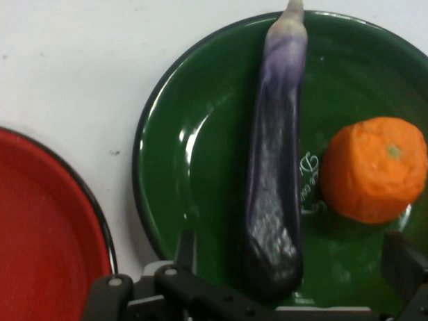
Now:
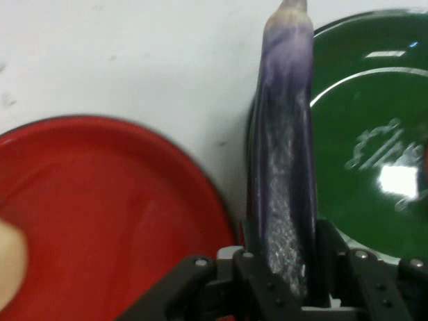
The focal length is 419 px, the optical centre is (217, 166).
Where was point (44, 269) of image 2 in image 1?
out of view
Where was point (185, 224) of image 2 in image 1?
[66, 245]
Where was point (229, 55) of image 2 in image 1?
[126, 59]
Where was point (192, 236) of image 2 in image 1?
[73, 258]
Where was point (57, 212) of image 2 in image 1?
out of view
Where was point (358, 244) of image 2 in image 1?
hidden
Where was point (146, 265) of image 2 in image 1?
[22, 291]
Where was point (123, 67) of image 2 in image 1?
[9, 69]
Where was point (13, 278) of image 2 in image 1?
out of view
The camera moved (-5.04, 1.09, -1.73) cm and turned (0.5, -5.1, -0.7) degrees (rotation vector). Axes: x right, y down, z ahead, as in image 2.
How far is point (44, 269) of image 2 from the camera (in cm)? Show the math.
In image 1: out of view, so can't triangulate
Estimated depth ~ 30.5 cm
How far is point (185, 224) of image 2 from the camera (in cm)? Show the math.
In image 1: (66, 245)
Lens distortion: small
Corrected for the turn = (66, 245) rotated by (-0.5, 5.1, 0.7) degrees = (106, 245)
Disparity in x = 106 - 185 = -79 px
Pixels from centre = 106 - 217 = -111 px
Depth = (focal length * move right - pixels from centre * move ahead) / disparity = (419 * (-5.04) - (-111) * (-1.73)) / (-79) = (-2111.76 - 192.03) / (-79) = -2303.79 / (-79) = 29.2 cm
